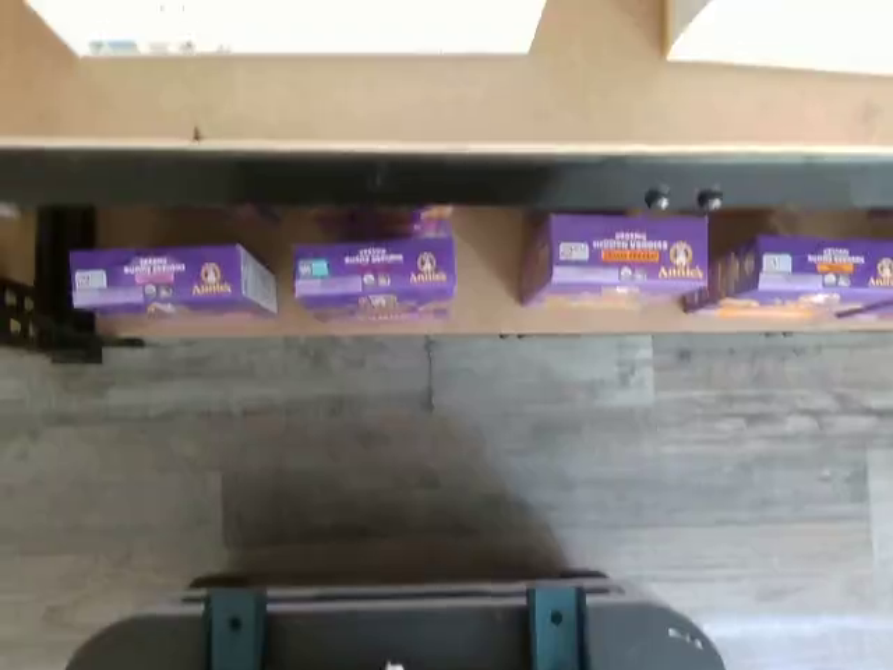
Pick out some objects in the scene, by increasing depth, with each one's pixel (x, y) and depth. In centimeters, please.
1. white box: [822, 35]; 24.9 cm
2. purple snack box: [223, 278]; 70.9 cm
3. purple snack box: [408, 278]; 71.7 cm
4. purple snack box: [586, 260]; 72.6 cm
5. purple snack box: [796, 277]; 74.6 cm
6. purple snack box: [383, 224]; 85.0 cm

